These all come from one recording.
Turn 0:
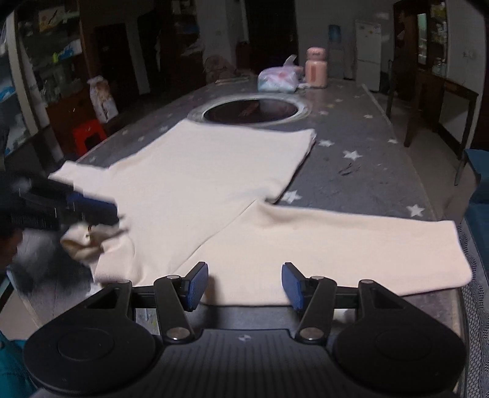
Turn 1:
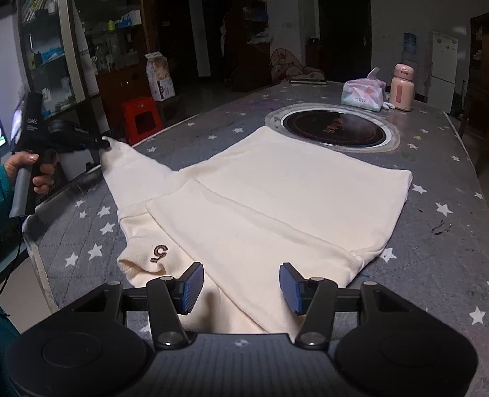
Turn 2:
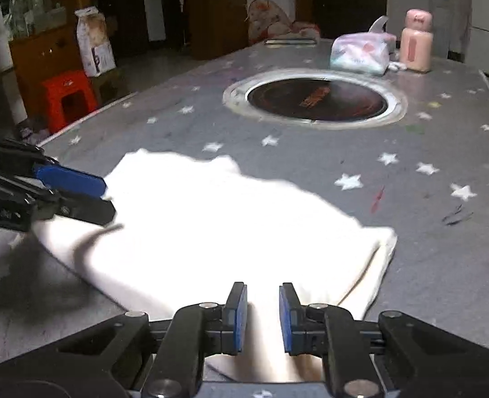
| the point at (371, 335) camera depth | 8.0 cm. |
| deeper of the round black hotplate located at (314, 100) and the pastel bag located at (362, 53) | The pastel bag. |
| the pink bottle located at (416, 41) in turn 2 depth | 64.2 cm. |
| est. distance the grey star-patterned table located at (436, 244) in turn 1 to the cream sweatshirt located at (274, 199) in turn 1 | 20.7 cm. |
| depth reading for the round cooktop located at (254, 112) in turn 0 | 51.0 cm. |
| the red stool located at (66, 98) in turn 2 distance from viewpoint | 183.1 cm. |
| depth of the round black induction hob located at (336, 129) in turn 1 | 48.6 cm. |
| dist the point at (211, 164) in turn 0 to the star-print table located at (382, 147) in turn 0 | 28.9 cm. |
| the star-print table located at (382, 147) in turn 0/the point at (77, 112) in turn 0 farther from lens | The point at (77, 112) in turn 0. |
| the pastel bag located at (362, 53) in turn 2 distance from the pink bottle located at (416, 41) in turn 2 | 15.7 cm. |
